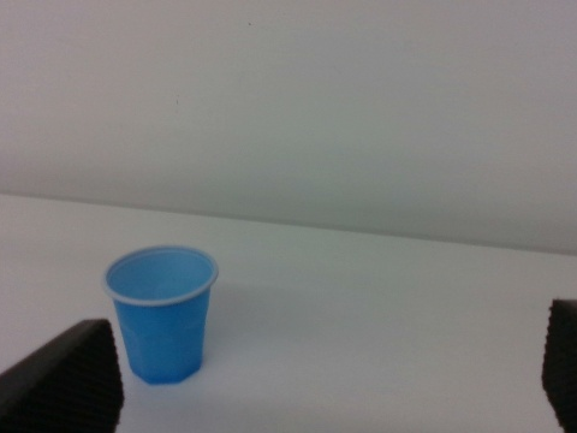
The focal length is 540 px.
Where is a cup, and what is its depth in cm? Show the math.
Position in the image: (161, 277)
Edges: (161, 247), (161, 383)
Size in pixels = 383 − 247 = 136 px
Physical size ≈ 9.2 cm
Depth = focal length × physical size ÷ size in pixels = 540 × 9.2 ÷ 136 = 36.5 cm
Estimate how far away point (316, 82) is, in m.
0.58
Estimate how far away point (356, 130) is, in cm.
60.1
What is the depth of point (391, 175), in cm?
61.9
